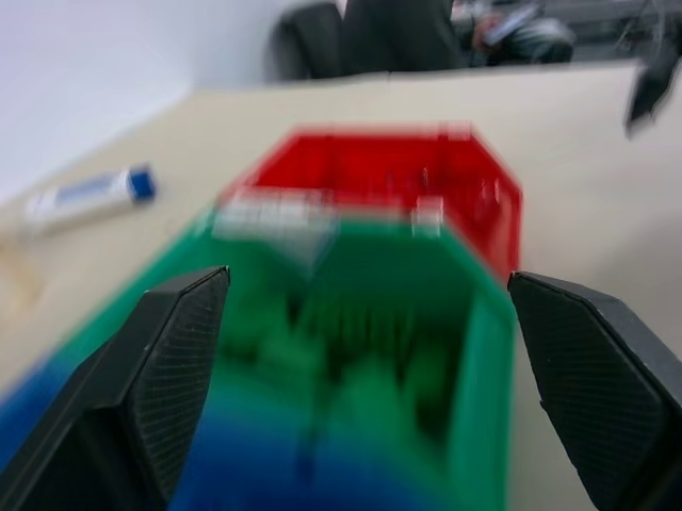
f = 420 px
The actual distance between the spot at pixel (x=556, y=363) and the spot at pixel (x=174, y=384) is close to 7.1 cm.
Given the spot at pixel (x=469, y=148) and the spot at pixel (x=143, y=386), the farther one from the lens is the spot at pixel (x=469, y=148).
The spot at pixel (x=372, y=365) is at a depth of 21.3 cm.
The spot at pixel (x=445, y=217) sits 20.7 cm from the camera.
